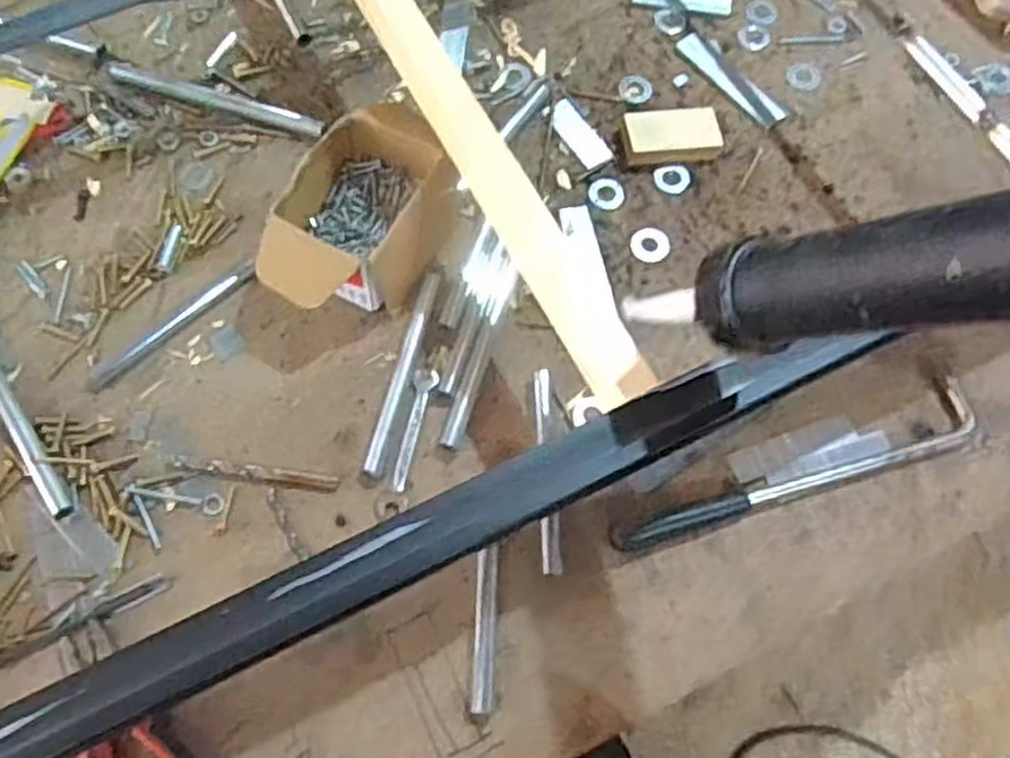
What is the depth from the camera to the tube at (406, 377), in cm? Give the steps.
Opposite edges: (437, 270), (368, 484)
True span across the view ≈ 17.3 cm
Span in the image = √((437 − 368)² + (484 − 270)²) = 225 px
Focal length ≈ 800 px
Depth = focal length × true span / span in the image = 800 × 17.3 / 225 = 61.5 cm
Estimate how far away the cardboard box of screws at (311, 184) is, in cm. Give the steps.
Opposite edges: (370, 104), (370, 311)
True span across the view ≈ 16.5 cm
Span in the image = 311 − 104 = 207 px
Depth = focal length × true span / span in the image = 800 × 16.5 / 207 = 63.8 cm
